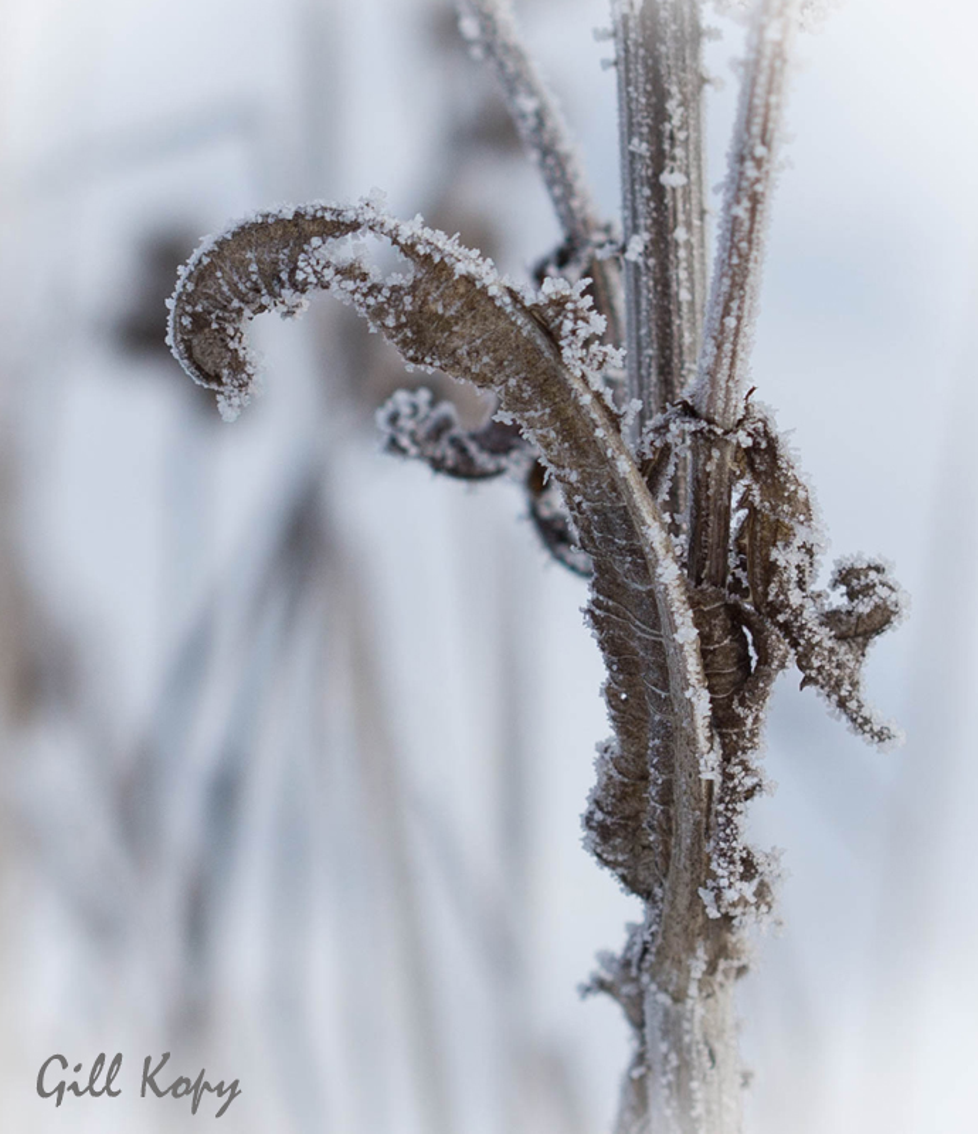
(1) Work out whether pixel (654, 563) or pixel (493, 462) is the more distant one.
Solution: Pixel (493, 462) sits farther back.
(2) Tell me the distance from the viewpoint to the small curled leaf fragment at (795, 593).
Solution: It's roughly 0.095 meters from the lens.
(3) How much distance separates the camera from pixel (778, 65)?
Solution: 0.084 meters from the camera.
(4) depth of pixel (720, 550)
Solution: Looks like 0.096 meters.
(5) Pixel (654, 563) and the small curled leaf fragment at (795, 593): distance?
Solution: They're about 0.011 meters apart.
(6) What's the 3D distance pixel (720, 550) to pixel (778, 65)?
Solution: Just about 0.032 meters.
